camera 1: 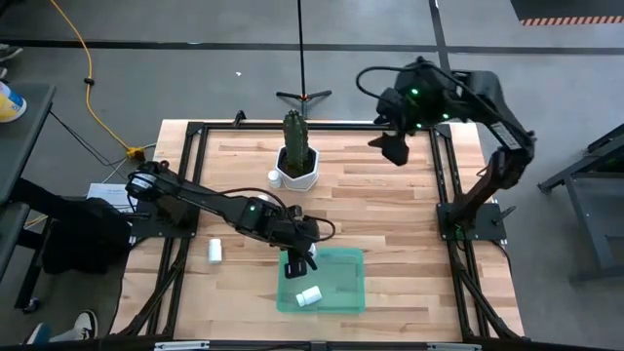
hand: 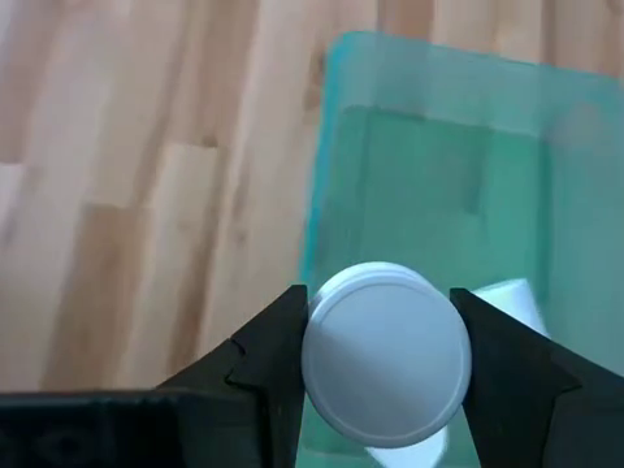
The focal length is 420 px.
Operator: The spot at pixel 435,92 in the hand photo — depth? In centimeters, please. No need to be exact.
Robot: Depth: 28 cm.
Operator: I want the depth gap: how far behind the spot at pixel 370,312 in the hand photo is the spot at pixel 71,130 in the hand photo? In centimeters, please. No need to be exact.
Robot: Around 21 cm, I think.
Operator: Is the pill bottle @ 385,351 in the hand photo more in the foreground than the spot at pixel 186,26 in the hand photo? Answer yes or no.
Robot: yes
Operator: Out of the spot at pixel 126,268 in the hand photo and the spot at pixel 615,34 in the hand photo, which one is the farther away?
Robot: My answer is the spot at pixel 615,34 in the hand photo.
